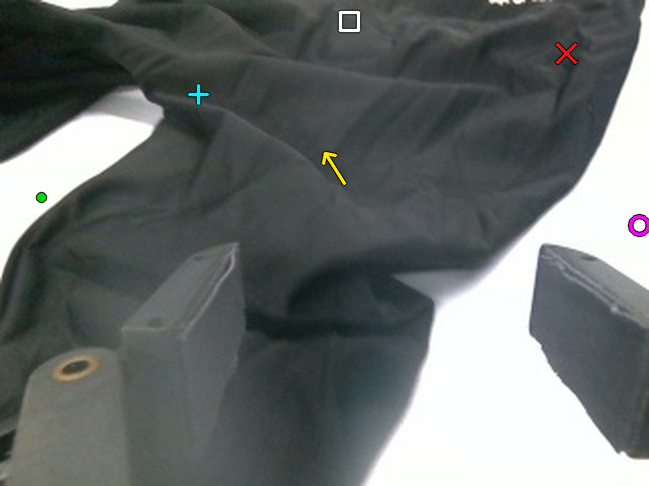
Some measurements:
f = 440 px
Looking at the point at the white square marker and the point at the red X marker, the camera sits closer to the point at the red X marker.
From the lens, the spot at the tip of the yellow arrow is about 20 centimeters away.
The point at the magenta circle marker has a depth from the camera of 17 centimeters.
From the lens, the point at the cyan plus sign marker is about 23 centimeters away.
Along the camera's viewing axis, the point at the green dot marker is 21 centimeters out.
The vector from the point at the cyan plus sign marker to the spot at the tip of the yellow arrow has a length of 8 centimeters.
